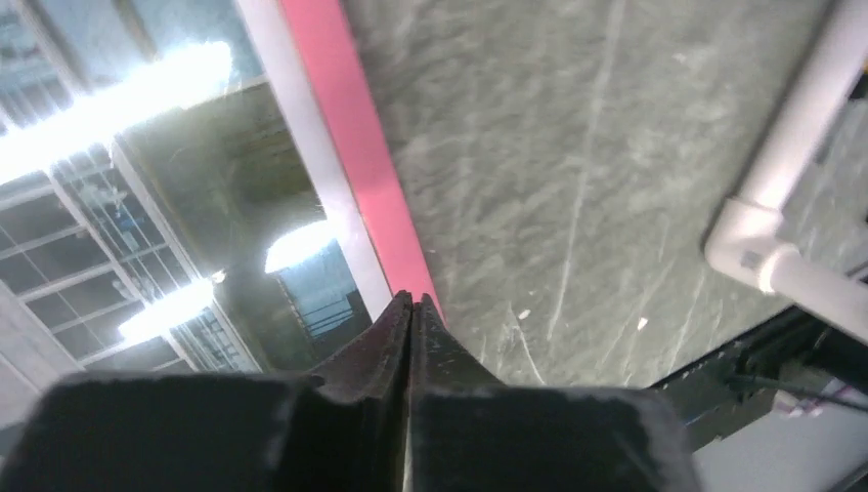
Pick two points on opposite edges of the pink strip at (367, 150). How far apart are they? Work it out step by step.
Actual size: about 2.0 cm
Edges: (342, 161), (386, 144)
Size in the image = sqrt((386 - 342)^2 + (161 - 144)^2) = 47 px
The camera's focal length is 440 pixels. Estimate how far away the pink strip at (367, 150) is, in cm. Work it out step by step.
Depth = focal length * actual size / size in the image = 440 * 2.0 / 47 = 18.7 cm
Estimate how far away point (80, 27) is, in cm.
15.3
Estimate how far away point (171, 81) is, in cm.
16.7
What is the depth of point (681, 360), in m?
0.36
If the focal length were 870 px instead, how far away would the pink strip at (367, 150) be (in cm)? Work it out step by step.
Depth = focal length * actual size / size in the image = 870 * 2.0 / 47 = 37.0 cm
